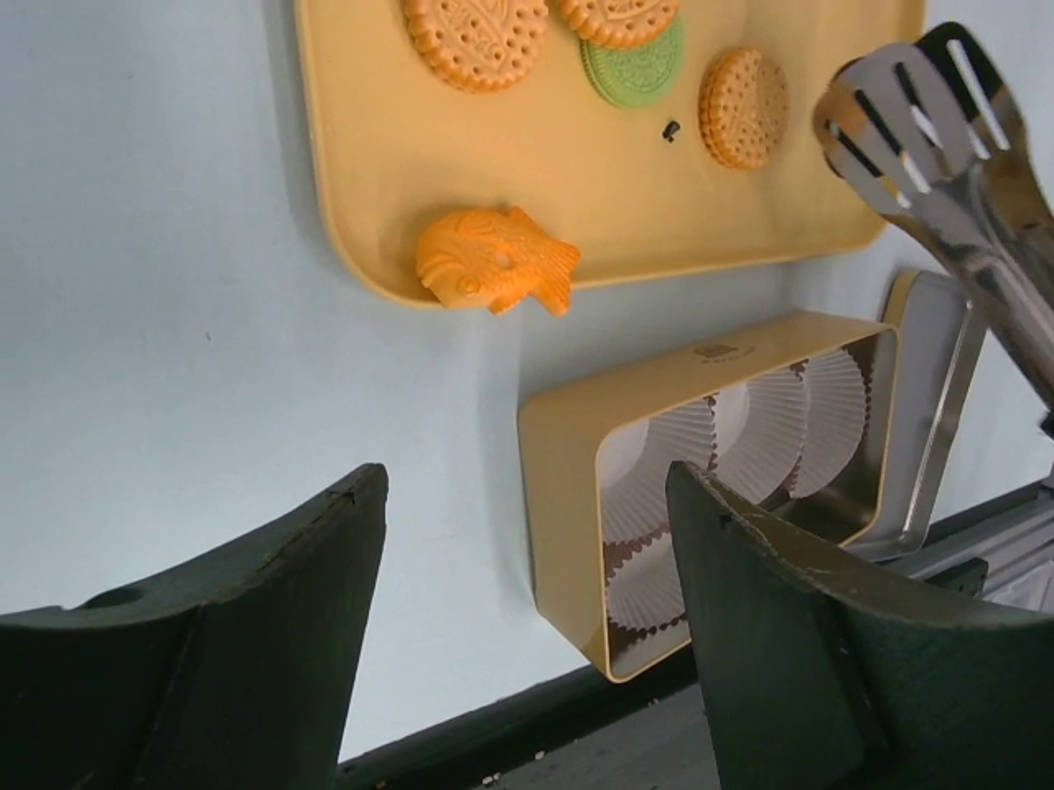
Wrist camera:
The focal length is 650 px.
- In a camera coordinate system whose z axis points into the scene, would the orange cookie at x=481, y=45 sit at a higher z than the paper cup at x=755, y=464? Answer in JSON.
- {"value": "no"}
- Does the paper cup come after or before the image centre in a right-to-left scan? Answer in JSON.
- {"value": "before"}
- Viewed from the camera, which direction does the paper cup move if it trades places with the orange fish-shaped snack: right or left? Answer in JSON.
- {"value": "left"}
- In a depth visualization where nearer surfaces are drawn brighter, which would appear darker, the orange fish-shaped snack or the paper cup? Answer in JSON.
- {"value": "the paper cup"}
